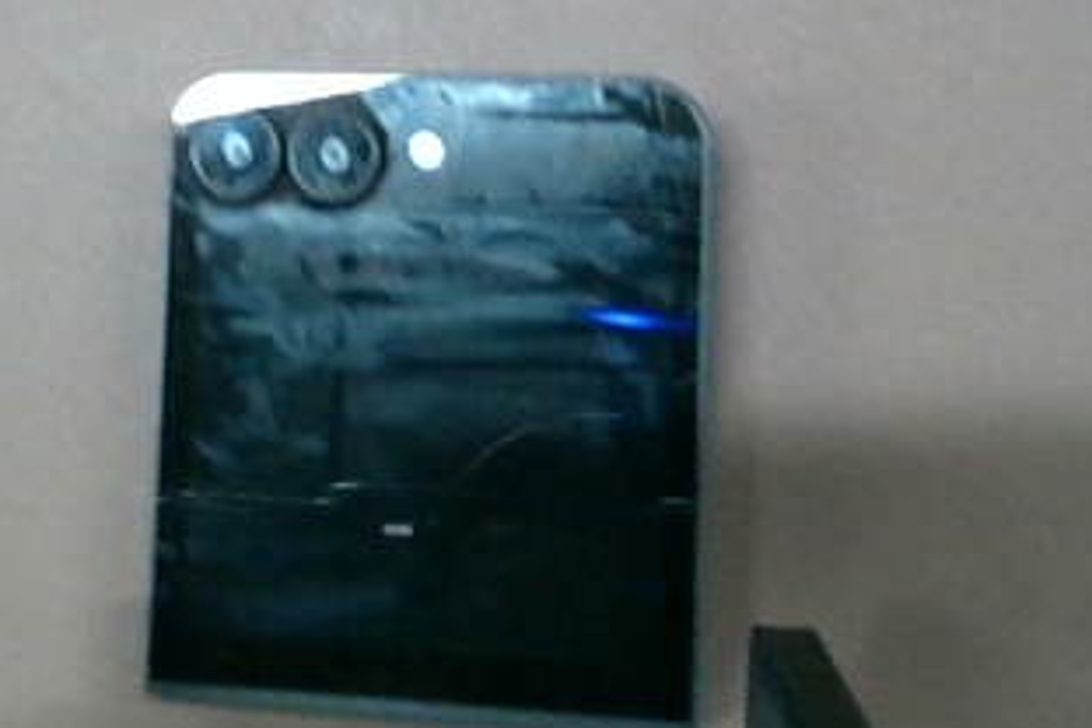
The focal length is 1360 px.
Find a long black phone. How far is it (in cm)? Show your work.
Location: (435, 274)
Opposite edges: (420, 713), (436, 73)
Span in the image = √((436 - 420)² + (713 - 73)²) = 640 px
Physical span ≈ 8.5 cm
Depth = focal length × physical span / span in the image = 1360 × 8.5 / 640 = 18.1 cm
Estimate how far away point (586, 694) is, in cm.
17.4
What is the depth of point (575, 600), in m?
0.175
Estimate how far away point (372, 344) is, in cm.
18.1
